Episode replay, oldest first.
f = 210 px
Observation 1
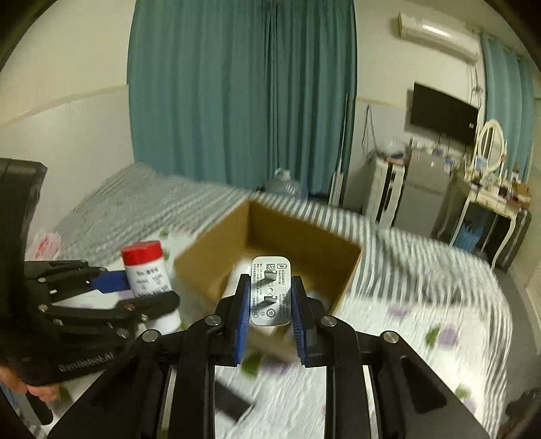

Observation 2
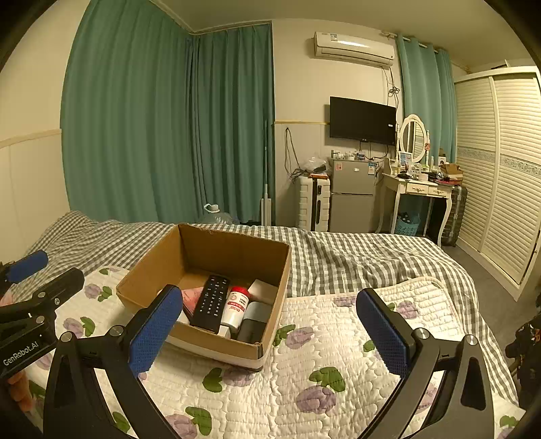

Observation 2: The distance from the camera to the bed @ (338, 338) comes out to 27.5 cm.
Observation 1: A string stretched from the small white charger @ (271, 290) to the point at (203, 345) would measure 5.2 cm.
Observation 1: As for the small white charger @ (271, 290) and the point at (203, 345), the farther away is the small white charger @ (271, 290).
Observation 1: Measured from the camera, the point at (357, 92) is 156.3 cm away.
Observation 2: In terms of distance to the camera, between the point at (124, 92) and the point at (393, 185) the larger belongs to the point at (393, 185).
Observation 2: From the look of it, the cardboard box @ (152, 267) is 30.3 cm from the camera.
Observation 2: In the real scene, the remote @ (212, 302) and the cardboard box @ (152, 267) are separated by 11.7 cm, point to point.
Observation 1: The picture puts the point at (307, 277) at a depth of 36.6 cm.
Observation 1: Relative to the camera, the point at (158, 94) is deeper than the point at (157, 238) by 45.3 cm.
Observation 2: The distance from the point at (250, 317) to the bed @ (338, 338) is 14.2 cm.
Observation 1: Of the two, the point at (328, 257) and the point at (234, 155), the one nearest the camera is the point at (328, 257).
